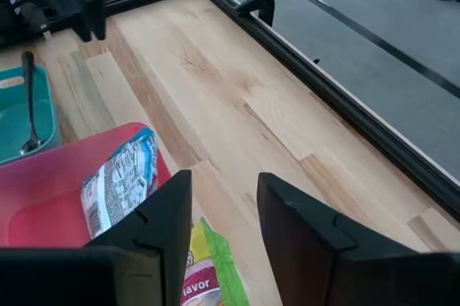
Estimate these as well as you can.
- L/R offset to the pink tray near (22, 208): 20.4 centimeters left
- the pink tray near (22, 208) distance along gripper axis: 20.5 centimeters
